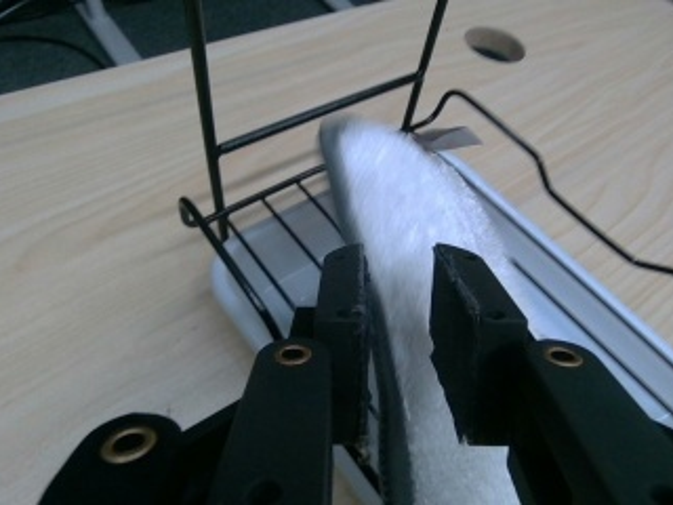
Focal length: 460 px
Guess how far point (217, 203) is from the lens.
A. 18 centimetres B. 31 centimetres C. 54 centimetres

A

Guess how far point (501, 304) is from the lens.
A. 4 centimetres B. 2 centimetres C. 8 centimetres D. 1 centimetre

C

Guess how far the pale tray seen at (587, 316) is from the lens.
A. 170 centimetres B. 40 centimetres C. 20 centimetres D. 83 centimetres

C

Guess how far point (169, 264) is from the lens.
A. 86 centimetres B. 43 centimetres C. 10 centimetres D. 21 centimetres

D

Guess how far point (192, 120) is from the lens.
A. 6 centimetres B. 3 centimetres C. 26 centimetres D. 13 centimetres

C

